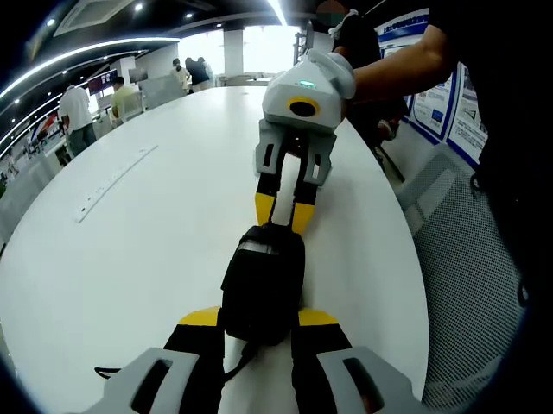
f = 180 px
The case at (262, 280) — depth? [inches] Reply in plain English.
The distance from the camera to the case at (262, 280) is 3.8 in.
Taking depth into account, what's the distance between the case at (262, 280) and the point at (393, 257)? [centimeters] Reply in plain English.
The real-world distance between the case at (262, 280) and the point at (393, 257) is approximately 18.8 cm.
